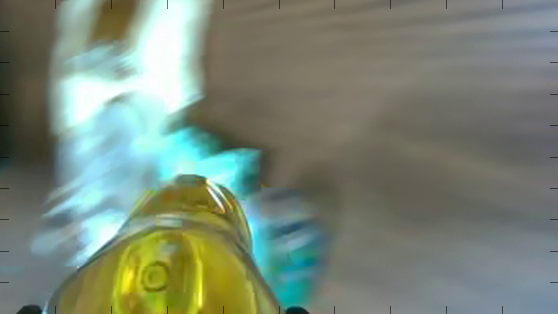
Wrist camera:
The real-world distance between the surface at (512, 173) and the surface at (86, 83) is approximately twenty-eight centimetres.
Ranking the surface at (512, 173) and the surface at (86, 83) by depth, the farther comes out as the surface at (86, 83).
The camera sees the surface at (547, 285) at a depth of twenty-four centimetres.
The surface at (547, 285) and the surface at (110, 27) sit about twenty-nine centimetres from each other.
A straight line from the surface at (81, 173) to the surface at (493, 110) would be twenty-eight centimetres long.
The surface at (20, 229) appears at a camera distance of fifty-six centimetres.
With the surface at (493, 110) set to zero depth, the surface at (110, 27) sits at twelve centimetres.
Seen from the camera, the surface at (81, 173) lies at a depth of thirty-nine centimetres.
